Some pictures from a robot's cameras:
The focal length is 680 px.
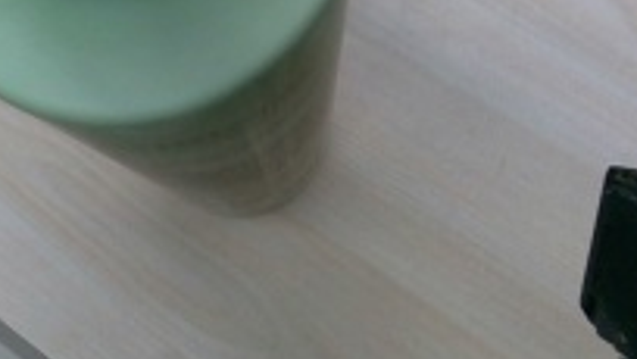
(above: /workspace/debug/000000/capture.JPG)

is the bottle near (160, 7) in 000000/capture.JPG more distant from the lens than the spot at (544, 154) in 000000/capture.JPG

nope

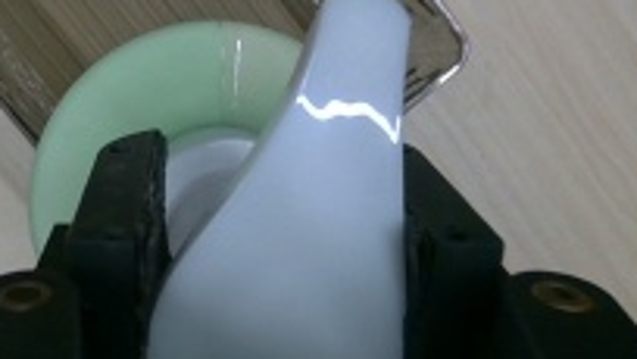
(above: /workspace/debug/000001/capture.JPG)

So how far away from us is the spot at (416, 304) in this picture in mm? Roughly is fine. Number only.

84

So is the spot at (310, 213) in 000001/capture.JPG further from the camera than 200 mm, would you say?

nope

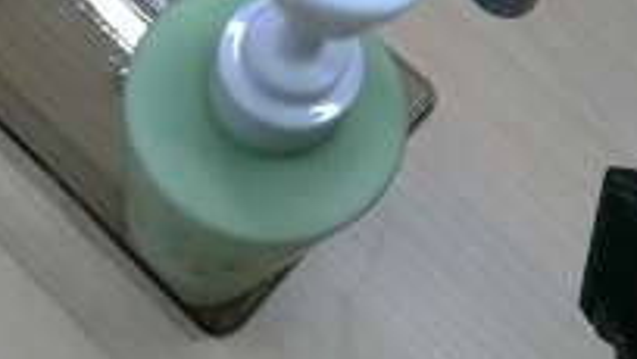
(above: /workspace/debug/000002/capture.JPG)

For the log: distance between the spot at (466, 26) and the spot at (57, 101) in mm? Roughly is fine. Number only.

252

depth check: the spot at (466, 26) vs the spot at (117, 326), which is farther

spot at (466, 26)

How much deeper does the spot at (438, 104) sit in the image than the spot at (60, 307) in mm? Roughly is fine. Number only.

89

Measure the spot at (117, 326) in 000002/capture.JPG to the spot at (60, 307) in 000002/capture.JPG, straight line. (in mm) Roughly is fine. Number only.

30

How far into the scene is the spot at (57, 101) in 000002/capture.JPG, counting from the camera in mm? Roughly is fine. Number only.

354

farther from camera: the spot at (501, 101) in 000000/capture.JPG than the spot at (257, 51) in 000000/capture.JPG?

yep

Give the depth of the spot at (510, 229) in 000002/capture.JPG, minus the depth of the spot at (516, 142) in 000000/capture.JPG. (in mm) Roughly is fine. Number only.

118

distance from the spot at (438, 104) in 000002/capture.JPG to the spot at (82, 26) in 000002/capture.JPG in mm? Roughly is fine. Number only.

213

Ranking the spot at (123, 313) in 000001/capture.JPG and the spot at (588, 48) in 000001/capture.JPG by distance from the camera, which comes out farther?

spot at (588, 48) in 000001/capture.JPG

